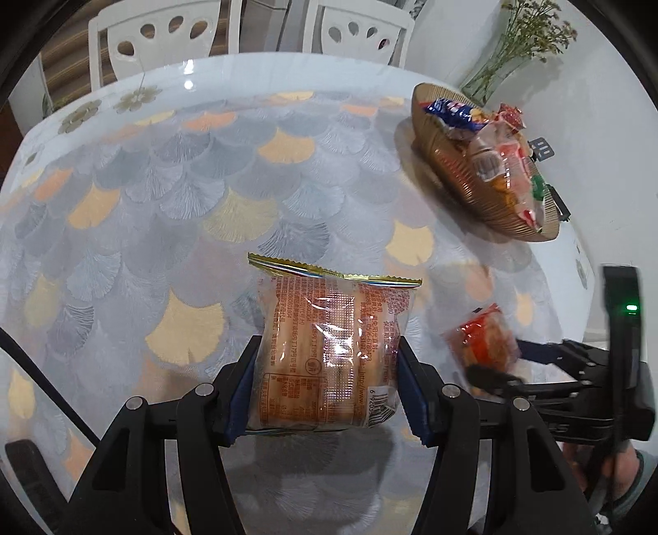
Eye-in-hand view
the fan-pattern cloth @ <173, 194> depth estimate:
17 cm.
the spot at <314, 191> z-depth:
21 cm.
measured depth of the spot at <229, 254>:
16 cm.
distance from camera to the spot at <162, 230>:
16 cm.
camera-to-spot at <266, 110> distance:
24 cm.
nearer the camera, the spot at <386, 82> or the spot at <287, 113>:
The spot at <287, 113>.
the spot at <339, 372> camera distance:
9 cm.
the spot at <339, 372> ↔ the spot at <287, 113> distance:
27 cm.
